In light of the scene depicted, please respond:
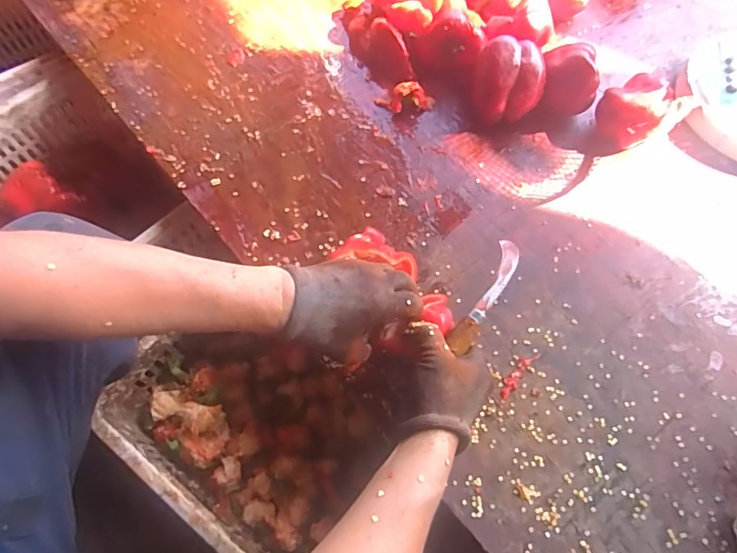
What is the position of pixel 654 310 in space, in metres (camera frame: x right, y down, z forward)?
(0.322, 0.038, 0.538)

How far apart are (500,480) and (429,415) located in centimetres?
12.9

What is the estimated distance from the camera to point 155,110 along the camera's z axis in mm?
664

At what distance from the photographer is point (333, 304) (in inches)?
16.28

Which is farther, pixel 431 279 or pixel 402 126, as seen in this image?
pixel 402 126

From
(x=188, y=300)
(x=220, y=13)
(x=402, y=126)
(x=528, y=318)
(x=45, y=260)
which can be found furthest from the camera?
(x=220, y=13)

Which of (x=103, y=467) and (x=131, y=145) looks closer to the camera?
(x=103, y=467)

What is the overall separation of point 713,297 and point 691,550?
0.270 meters

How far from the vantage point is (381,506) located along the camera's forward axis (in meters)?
0.354

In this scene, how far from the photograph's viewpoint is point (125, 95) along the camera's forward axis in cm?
67.3

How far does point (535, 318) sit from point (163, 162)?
504mm

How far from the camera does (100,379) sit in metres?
0.487

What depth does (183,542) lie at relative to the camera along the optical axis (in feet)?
2.386

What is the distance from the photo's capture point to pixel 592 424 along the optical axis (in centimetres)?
48.5

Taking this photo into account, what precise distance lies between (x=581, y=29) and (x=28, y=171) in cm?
90.1

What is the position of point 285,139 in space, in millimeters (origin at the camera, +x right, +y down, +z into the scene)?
(-110, -182, 635)

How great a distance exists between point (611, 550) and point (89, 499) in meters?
0.732

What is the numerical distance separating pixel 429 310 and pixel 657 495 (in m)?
0.281

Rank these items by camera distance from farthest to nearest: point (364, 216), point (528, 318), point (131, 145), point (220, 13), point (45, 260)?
point (131, 145)
point (220, 13)
point (364, 216)
point (528, 318)
point (45, 260)

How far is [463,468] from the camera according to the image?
466mm

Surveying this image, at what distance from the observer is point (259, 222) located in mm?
584

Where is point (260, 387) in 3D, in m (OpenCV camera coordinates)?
(-0.150, 0.155, 0.667)

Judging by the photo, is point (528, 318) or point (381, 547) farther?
point (528, 318)
